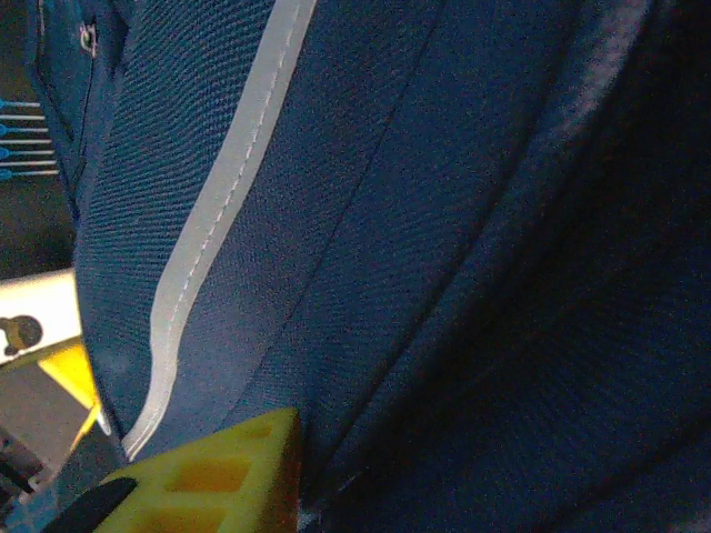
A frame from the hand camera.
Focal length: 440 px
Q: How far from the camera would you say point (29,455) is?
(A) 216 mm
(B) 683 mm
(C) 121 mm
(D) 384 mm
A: A
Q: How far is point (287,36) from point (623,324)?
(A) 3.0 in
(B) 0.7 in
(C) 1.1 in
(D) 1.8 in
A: A
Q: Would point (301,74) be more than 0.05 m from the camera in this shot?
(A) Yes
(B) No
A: A
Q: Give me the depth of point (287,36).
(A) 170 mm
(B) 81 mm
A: B
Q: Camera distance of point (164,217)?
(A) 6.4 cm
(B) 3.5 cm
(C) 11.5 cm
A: C
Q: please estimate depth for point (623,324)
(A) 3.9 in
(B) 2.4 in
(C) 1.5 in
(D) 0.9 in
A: B
